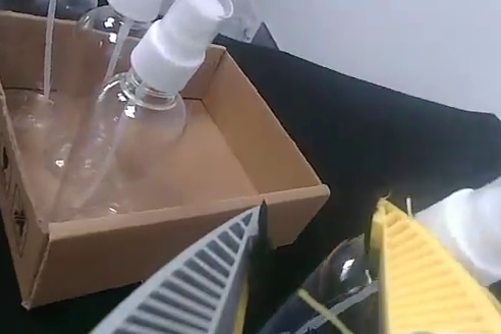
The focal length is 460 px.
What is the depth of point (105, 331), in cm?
7.9
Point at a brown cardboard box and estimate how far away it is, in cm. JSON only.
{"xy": [238, 160], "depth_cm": 35.5}
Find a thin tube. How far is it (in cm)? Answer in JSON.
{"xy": [127, 24], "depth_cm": 22.6}
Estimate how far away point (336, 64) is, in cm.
120.1
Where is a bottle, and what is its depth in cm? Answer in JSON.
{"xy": [134, 121], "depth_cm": 19.8}
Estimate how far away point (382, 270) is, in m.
0.10
